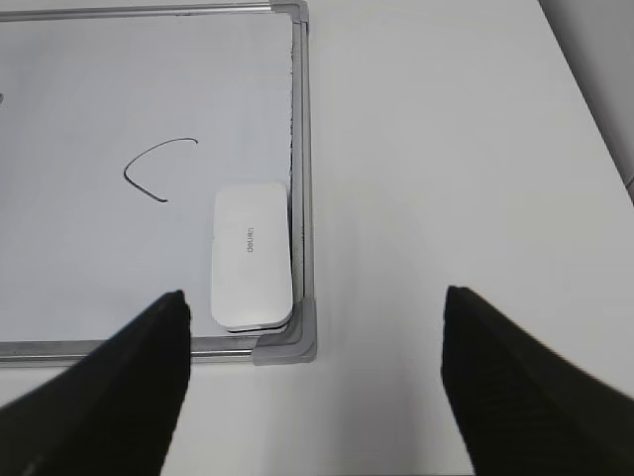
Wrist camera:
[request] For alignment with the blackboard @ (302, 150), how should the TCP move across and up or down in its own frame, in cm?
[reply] To line the gripper up with the blackboard @ (302, 150) in its own frame, it should move 0.5 cm to the left and 5.5 cm down.
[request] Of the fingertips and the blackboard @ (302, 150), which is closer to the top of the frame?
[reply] The blackboard @ (302, 150) is closer to the top edge than the fingertips.
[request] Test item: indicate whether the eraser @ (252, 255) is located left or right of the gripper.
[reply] Left, that's it.
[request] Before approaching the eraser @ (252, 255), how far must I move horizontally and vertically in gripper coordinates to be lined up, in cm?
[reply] To center the eraser @ (252, 255) on the tool axis, the gripper moves 4.5 cm to the left and 11.0 cm down.
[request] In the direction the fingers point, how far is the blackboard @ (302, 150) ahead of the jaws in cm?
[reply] Around 34.0 cm to go.
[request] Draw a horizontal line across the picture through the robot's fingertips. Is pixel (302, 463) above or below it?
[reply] In the picture, pixel (302, 463) is below the robot's fingertips.
